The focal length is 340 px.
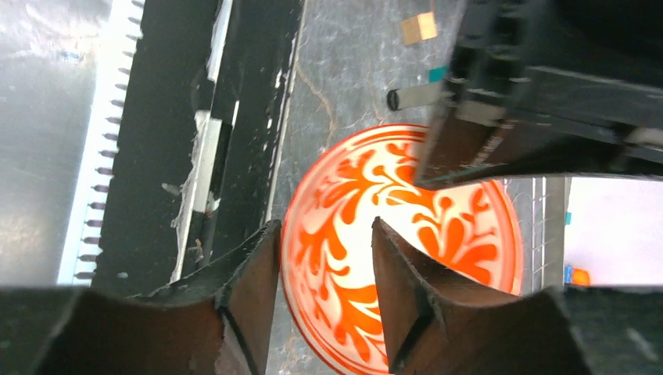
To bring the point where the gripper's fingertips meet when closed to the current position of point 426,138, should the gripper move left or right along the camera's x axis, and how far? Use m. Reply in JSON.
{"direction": "right", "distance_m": 0.042}

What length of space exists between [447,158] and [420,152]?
0.87 inches

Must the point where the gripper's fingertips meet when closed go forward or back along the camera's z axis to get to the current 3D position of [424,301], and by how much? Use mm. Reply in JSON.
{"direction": "back", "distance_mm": 78}

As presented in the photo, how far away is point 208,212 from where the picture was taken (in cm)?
25.2

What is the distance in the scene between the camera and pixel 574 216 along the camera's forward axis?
0.732 m

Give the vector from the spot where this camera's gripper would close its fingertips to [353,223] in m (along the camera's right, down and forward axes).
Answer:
(0.015, 0.003, 0.037)

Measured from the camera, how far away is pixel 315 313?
0.157 meters

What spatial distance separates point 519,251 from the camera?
16.6 cm

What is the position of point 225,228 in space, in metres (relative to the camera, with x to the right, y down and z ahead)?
(-0.081, 0.031, 0.261)

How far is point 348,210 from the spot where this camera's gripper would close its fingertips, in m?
0.036

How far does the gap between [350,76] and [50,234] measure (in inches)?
10.36

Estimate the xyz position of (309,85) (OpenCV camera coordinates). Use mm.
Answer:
(-18, -92, 300)

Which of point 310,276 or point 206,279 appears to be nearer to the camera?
point 206,279

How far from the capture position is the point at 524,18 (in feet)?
0.297

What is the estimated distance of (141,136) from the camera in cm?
21.9

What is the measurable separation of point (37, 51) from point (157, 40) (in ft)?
0.208

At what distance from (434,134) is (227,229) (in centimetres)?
18.4

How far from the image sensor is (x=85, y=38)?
0.198 metres

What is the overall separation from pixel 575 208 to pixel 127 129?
0.848 m

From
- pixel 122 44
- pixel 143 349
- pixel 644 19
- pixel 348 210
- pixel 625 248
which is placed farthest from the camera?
pixel 625 248

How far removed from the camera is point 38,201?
19.1 centimetres

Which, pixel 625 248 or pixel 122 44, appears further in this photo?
pixel 625 248

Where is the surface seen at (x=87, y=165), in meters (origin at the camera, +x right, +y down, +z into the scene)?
(-0.147, -0.014, 0.204)

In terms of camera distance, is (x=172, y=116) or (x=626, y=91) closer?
(x=626, y=91)

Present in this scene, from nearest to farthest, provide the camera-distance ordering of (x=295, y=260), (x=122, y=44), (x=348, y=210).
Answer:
(x=295, y=260) < (x=348, y=210) < (x=122, y=44)

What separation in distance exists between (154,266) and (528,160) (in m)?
0.230

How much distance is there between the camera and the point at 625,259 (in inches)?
25.93
